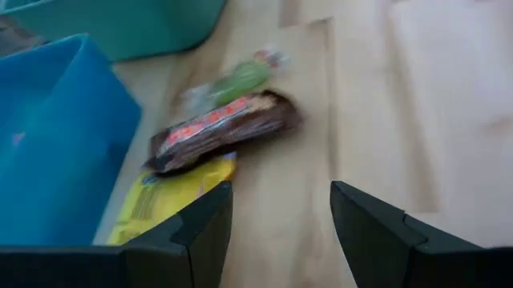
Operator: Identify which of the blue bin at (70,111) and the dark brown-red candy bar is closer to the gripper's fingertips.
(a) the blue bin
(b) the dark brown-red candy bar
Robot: (b) the dark brown-red candy bar
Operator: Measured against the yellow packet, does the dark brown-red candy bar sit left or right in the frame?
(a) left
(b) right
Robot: (b) right
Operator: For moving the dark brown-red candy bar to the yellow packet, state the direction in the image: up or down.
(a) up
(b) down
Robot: (b) down
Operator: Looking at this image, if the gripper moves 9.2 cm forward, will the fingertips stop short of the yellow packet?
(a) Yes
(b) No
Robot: (b) No
